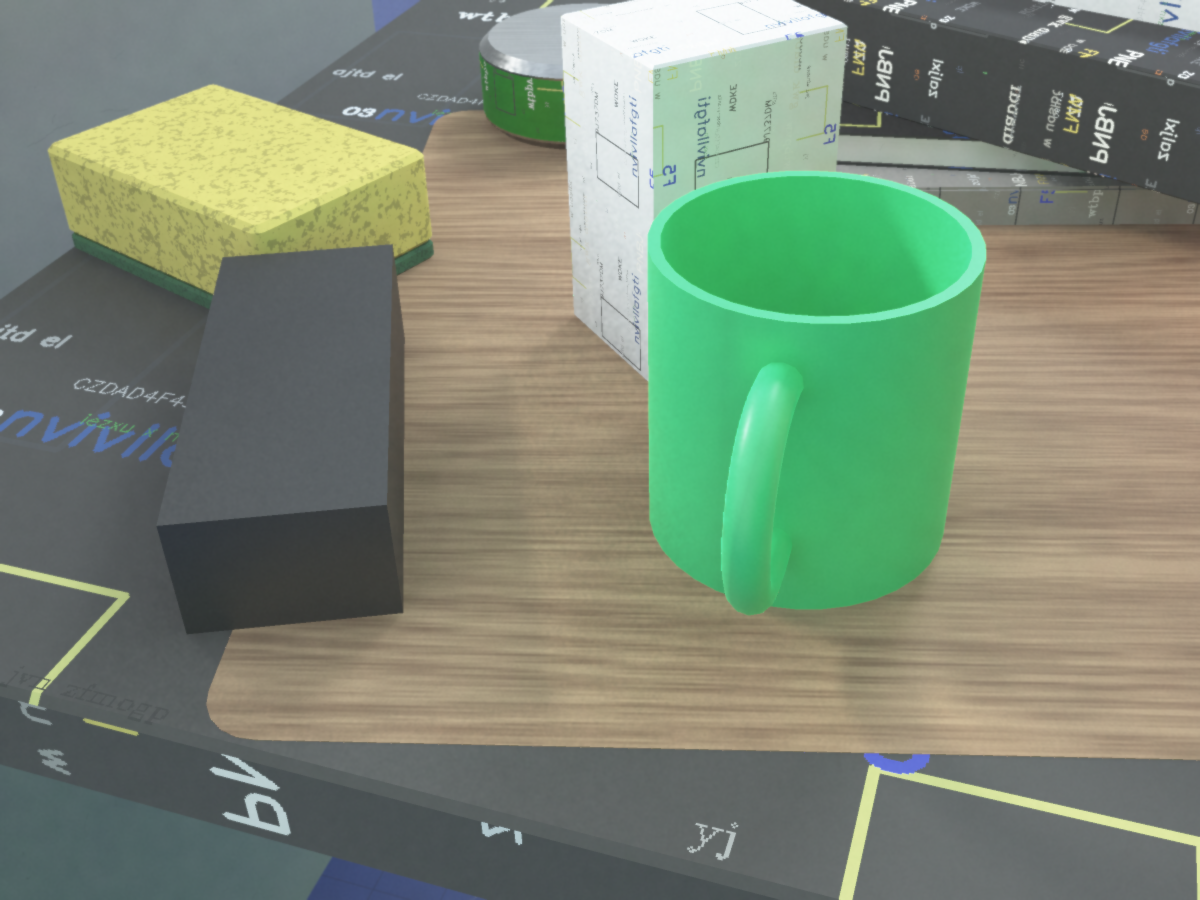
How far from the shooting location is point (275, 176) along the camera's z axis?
0.434 meters

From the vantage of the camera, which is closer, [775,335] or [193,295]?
[775,335]

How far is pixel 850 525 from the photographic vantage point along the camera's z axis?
30.4 cm

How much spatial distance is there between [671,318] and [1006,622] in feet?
0.348

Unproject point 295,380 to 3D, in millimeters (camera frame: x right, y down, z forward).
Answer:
(-78, -18, 345)

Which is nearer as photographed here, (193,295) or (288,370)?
(288,370)

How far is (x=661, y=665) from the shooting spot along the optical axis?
304 millimetres

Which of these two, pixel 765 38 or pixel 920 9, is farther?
pixel 920 9

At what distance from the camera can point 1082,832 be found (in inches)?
10.39

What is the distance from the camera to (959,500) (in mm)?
350

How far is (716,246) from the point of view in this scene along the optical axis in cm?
33.6

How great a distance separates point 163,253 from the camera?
44.4 cm

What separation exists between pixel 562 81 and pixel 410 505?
0.234 m

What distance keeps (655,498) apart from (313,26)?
0.634 metres

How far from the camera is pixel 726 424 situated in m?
0.295

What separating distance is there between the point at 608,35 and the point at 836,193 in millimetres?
79

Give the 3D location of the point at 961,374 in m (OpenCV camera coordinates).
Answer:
(0.081, -0.017, 0.301)
